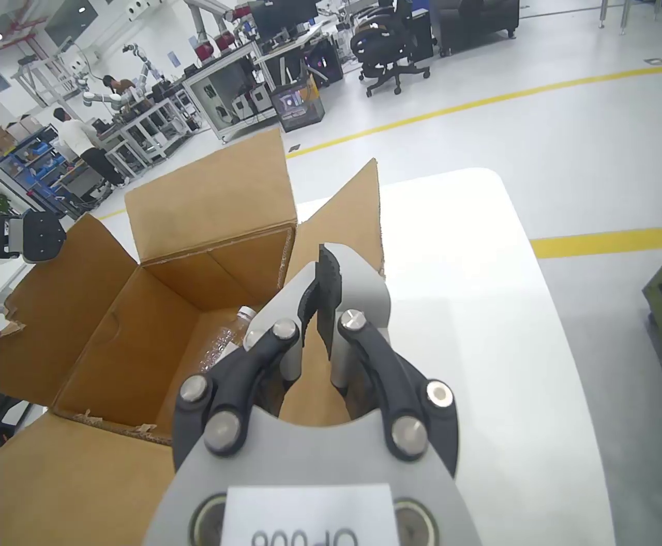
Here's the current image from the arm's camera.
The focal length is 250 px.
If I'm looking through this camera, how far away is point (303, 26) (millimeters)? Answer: Estimated at 2762mm.
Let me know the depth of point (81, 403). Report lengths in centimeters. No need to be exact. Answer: Estimated at 31cm.
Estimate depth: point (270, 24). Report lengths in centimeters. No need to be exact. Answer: I'd estimate 249cm.
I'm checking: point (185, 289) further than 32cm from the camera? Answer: Yes
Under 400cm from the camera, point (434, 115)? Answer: Yes
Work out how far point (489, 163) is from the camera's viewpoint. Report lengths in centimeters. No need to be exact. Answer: The camera is 120cm from point (489, 163).
